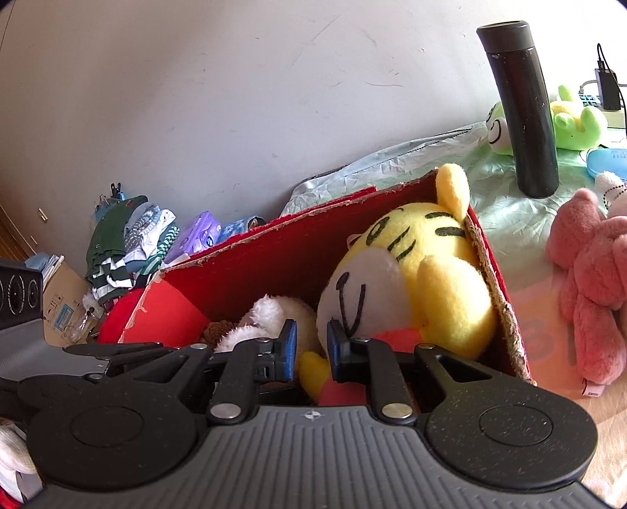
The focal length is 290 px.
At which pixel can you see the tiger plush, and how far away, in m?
[412,274], 0.115 m

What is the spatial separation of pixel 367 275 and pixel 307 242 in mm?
95

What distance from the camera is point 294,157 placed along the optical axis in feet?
2.01

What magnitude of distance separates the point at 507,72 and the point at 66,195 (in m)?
1.44

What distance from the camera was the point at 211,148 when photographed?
639 millimetres

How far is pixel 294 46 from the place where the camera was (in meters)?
0.44

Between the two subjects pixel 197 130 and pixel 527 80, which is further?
pixel 197 130

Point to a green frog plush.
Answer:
(572,125)

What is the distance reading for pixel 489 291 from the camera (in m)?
0.10

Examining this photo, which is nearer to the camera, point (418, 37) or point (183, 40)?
point (418, 37)

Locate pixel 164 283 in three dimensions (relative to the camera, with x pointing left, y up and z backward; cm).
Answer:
(15.7, -3.1, -27.8)

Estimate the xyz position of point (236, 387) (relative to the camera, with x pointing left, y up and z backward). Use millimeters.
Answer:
(18, -32, -63)

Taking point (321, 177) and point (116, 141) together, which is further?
point (116, 141)

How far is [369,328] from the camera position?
11.8 centimetres

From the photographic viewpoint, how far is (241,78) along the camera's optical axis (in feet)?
1.66

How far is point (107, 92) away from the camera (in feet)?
1.83

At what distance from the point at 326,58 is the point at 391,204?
420mm

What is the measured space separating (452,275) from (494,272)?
0.89 inches

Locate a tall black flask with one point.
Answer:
[521,110]

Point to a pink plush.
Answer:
[592,282]

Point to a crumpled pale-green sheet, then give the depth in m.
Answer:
(392,165), 0.480 m

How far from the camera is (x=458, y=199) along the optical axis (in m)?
0.13
